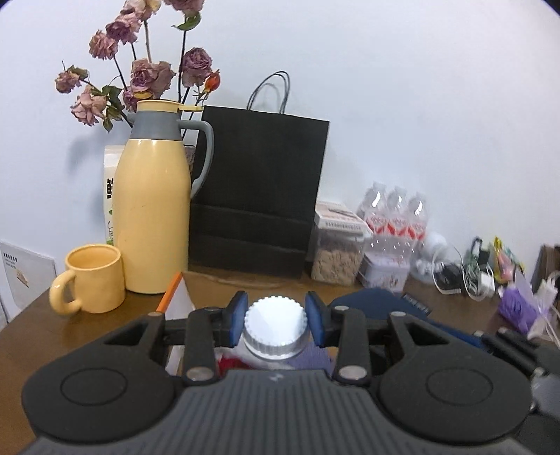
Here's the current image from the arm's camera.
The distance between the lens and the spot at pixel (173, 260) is 0.413 m.
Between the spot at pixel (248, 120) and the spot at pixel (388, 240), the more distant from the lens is the spot at pixel (388, 240).
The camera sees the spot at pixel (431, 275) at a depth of 0.630 m.
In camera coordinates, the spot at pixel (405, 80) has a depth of 0.534 m.
